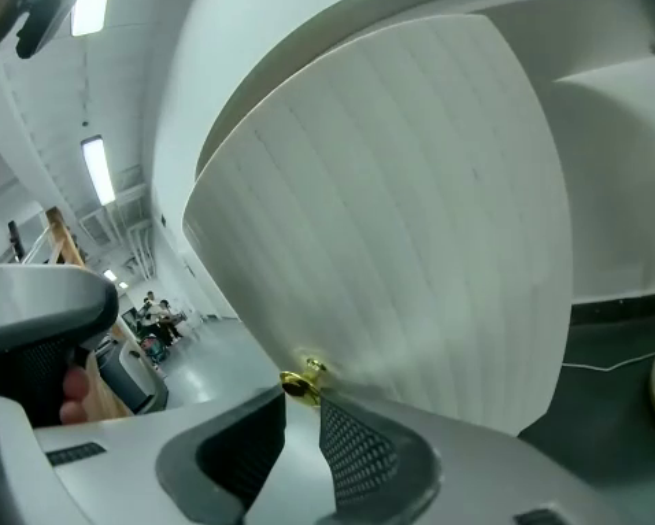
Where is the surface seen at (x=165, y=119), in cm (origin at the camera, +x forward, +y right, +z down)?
(125.6, -127.4, -122.5)

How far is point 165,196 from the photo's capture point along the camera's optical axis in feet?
6.676

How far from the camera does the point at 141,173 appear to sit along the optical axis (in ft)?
7.133

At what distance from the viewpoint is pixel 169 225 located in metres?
2.485

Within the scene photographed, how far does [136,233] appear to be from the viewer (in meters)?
3.128

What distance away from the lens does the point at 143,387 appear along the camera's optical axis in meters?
1.061

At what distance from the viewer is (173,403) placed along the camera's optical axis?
133.4 centimetres

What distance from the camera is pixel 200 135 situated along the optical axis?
1119mm

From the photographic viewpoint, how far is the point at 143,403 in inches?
38.48

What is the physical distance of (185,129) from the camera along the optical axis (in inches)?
46.37

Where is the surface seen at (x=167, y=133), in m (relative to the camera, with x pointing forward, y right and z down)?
(1.329, -1.286, -1.132)

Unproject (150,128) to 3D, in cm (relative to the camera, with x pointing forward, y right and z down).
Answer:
(146.3, -167.7, -139.8)
